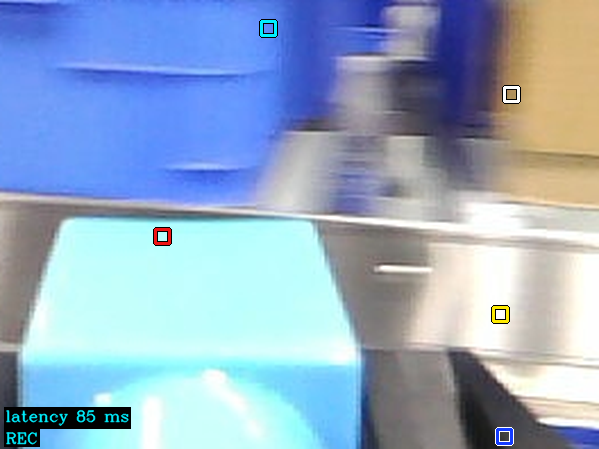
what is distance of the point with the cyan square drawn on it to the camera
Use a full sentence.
Along the camera's viewing axis, the point with the cyan square drawn on it is 0.629 m out.
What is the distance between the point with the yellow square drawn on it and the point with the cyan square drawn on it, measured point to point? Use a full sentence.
Measured point to point, the point with the yellow square drawn on it and the point with the cyan square drawn on it are 0.202 m apart.
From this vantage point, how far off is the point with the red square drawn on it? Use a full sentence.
The point with the red square drawn on it sits 0.119 m from the camera.
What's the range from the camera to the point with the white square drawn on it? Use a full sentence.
From the look of it, the point with the white square drawn on it is 0.719 m from the camera.
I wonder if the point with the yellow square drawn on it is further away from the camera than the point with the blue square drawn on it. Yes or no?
yes
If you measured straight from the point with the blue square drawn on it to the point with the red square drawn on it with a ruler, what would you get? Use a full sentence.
Straight-line distance, the point with the blue square drawn on it to the point with the red square drawn on it: 0.041 m.
